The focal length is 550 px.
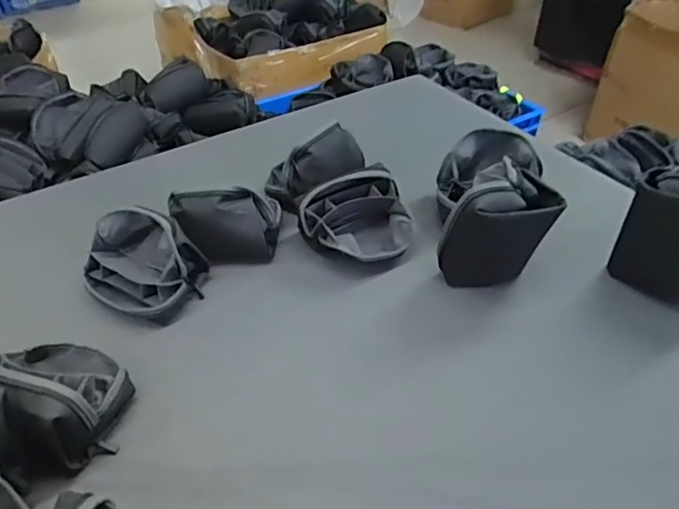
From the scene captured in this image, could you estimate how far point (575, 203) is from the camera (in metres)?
0.919

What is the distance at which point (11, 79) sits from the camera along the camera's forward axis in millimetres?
1356

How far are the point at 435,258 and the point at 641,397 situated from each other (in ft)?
1.113

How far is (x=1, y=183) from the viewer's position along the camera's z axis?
120.1 centimetres

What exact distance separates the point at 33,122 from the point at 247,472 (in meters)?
1.044

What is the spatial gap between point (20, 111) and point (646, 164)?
1.575 m

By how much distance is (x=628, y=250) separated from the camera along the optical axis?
845mm

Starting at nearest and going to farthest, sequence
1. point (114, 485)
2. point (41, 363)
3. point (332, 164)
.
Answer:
1. point (114, 485)
2. point (41, 363)
3. point (332, 164)

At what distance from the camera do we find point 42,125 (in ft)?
4.220

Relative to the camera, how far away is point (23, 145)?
1.298 metres

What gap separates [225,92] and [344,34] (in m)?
1.097

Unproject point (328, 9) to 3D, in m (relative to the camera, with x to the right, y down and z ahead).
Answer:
(-0.050, -1.056, 2.387)

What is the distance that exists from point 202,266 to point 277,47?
5.506ft

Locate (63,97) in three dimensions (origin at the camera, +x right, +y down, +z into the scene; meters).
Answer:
(-0.678, -0.385, 1.322)

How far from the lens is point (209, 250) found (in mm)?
868

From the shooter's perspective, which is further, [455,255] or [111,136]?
[111,136]

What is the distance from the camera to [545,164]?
37.71 inches

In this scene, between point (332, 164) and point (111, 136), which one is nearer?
point (332, 164)

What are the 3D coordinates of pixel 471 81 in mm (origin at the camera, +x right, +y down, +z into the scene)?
(495, -652, 2115)

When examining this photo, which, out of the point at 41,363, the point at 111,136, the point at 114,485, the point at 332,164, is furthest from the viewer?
the point at 111,136

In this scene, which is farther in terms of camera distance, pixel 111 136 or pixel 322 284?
pixel 111 136

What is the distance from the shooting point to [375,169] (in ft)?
3.033

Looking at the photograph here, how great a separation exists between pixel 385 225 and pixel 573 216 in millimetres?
295
